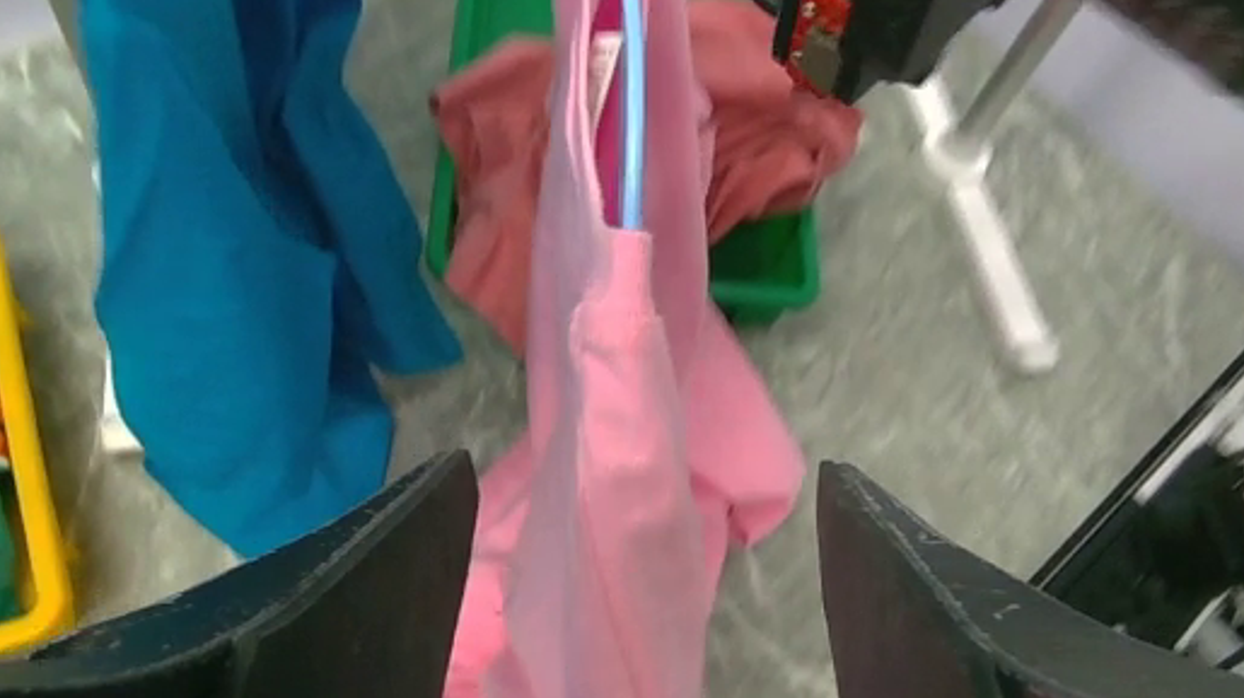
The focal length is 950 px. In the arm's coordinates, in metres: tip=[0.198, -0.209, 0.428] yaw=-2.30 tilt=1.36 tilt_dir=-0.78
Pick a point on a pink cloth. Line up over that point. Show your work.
Pink cloth: pixel (655, 457)
Spot straight below the gripper: (604, 556)
Error right in the picture ~ 0.008 m
Error up in the picture ~ 0.019 m
Picture right, in the arm's axes = (cos(yaw), sin(yaw)) = (cos(-2.30), sin(-2.30)) = (-0.666, -0.746)
Picture up, in the arm's axes = (-sin(yaw), cos(yaw)) = (0.746, -0.666)
Move = error right * picture right + error up * picture up = 0.008 * (-0.666, -0.746) + 0.019 * (0.746, -0.666) = (0.009, -0.019) m
Goal = tip + move = (0.198, -0.209) + (0.009, -0.019) = (0.207, -0.228) m
Length of the move = sqrt(0.009**2 + (-0.019)**2) = 0.021 m
Already lined up (within 0.02 m)? 0.021 >= 0.02, so no
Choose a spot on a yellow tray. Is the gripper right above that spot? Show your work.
Yellow tray: pixel (44, 583)
Spot straight below the gripper: (604, 556)
Error right in the picture ~ -0.228 m
Error up in the picture ~ 0.057 m, after correcting for the viewing angle (in raw pixels, the point is below the landing spot)
Picture right, in the arm's axes = (cos(yaw), sin(yaw)) = (cos(-2.30), sin(-2.30)) = (-0.666, -0.746)
Picture up, in the arm's axes = (-sin(yaw), cos(yaw)) = (0.746, -0.666)
Move = error right * picture right + error up * picture up = -0.228 * (-0.666, -0.746) + 0.057 * (0.746, -0.666) = (0.194, 0.132) m
Goal = tip + move = (0.198, -0.209) + (0.194, 0.132) = (0.392, -0.077) m
Length of the move = sqrt(0.194**2 + 0.132**2) = 0.235 m
Lined up (within 0.02 m)? 0.235 >= 0.02, so no
